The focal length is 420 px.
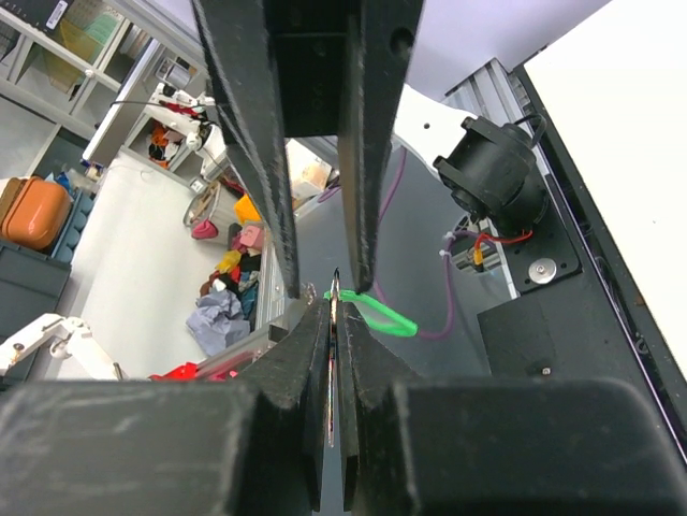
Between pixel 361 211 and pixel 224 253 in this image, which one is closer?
pixel 361 211

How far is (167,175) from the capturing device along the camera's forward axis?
9.366 feet

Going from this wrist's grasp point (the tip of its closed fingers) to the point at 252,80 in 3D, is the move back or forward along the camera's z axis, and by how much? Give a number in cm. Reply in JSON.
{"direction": "back", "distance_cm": 2.5}

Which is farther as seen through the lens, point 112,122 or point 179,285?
point 179,285

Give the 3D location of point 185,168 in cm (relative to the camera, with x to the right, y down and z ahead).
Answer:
(-106.2, -60.1, 286.8)

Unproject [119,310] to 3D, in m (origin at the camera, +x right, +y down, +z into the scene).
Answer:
(-1.171, 0.282, 2.218)

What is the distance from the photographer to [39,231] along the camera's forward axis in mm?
2014

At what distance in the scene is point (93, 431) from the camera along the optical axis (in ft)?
0.101

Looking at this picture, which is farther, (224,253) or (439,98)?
(224,253)

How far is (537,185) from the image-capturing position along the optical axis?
0.465 meters

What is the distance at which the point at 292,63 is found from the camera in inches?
6.08

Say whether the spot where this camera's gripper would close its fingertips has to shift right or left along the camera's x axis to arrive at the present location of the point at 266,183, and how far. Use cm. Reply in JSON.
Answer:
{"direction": "left", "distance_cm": 2.0}

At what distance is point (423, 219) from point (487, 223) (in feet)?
0.385

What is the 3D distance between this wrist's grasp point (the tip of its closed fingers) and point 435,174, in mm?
322

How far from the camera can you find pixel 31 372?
175.9cm

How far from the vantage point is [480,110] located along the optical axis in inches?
25.05

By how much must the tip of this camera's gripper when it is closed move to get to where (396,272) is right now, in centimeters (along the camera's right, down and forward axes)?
(8.5, 0.5, 47.8)

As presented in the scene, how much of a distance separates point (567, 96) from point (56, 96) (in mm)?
2922

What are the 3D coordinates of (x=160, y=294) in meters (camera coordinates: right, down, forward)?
(-1.039, 0.215, 2.420)

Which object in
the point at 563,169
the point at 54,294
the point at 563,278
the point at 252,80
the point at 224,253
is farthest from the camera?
the point at 224,253

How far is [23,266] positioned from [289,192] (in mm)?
2267

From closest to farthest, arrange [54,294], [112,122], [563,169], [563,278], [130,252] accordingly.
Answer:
1. [563,278]
2. [563,169]
3. [112,122]
4. [54,294]
5. [130,252]

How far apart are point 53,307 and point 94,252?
44.7cm

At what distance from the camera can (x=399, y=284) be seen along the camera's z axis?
61.3 centimetres

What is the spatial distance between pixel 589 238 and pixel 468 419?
1.596 feet

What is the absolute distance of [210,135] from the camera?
136.8 cm

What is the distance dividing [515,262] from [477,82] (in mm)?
335
